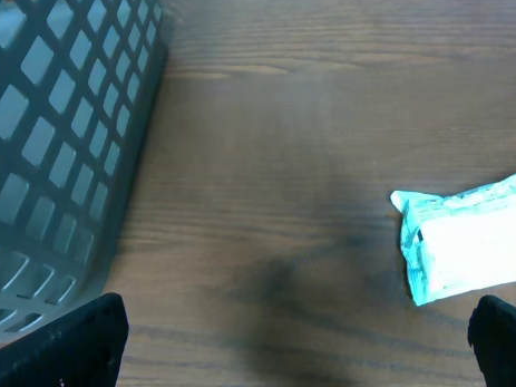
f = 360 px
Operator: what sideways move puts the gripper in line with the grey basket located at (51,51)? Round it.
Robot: left 14 centimetres
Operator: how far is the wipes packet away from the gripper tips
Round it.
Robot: 19 centimetres
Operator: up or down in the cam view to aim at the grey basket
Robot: up
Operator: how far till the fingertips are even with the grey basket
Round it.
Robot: 14 centimetres
